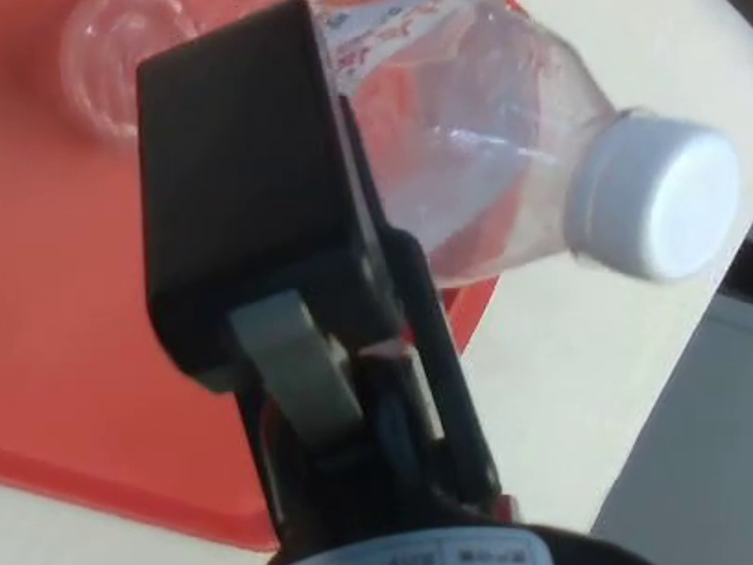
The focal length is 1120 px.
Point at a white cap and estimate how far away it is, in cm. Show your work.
Pixel: (654, 194)
Opposite edges: (575, 177), (733, 217)
Span in pixels = √((733 − 575)² + (217 − 177)²) = 163 px
Actual span ≈ 3.2 cm
Distance = focal length × actual span ÷ span in pixels = 1120 × 3.2 ÷ 163 = 22.0 cm
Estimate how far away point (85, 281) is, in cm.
41.4
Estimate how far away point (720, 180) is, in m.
0.216
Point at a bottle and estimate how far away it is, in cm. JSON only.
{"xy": [506, 159], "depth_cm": 22.1}
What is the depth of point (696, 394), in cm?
127.5
